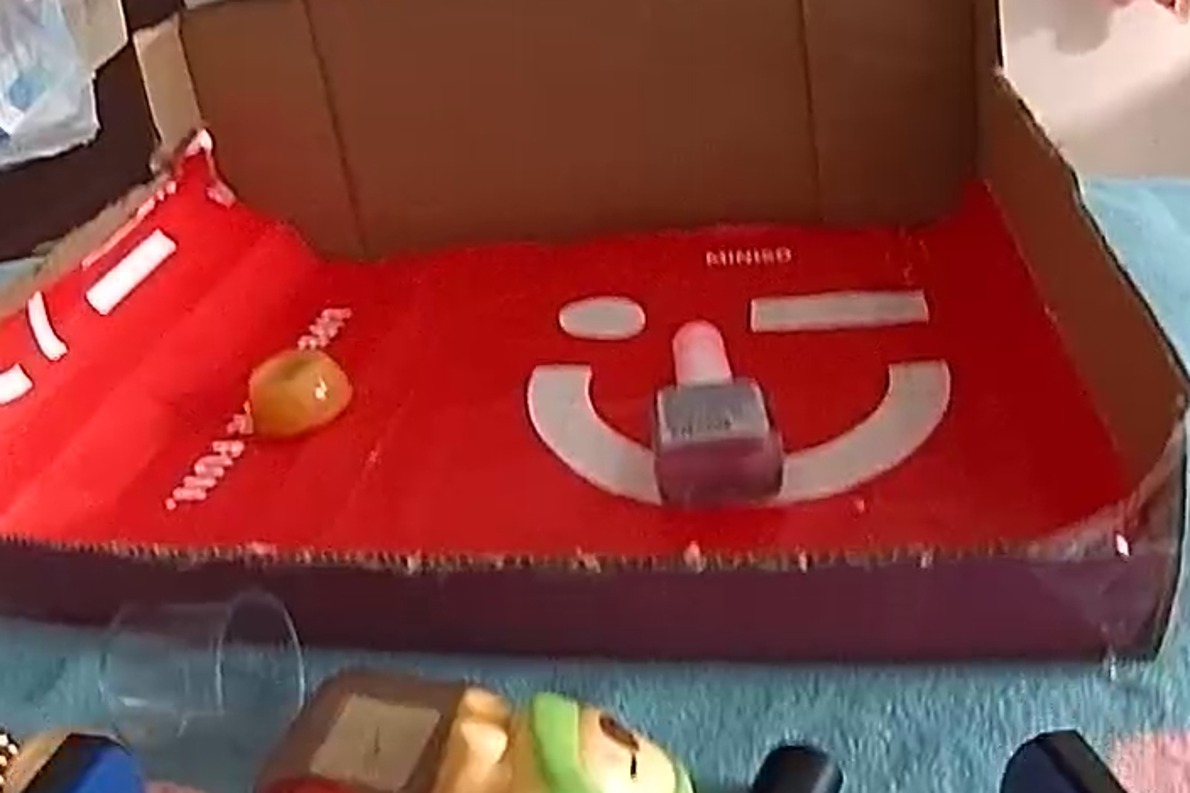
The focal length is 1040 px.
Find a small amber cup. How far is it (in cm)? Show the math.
Pixel: (301, 393)
Opposite edges: (249, 416), (344, 369)
Span in the image = sqrt((344 - 249)^2 + (416 - 369)^2) = 106 px
Real span ≈ 3.7 cm
Distance = focal length * real span / span in the image = 1040 * 3.7 / 106 = 36.3 cm
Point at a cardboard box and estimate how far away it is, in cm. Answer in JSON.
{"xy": [501, 601], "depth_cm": 22.2}
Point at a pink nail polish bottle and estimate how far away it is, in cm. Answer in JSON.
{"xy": [712, 423], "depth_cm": 27.7}
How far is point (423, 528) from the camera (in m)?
0.289
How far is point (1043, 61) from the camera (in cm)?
130.4
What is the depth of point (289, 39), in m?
0.430
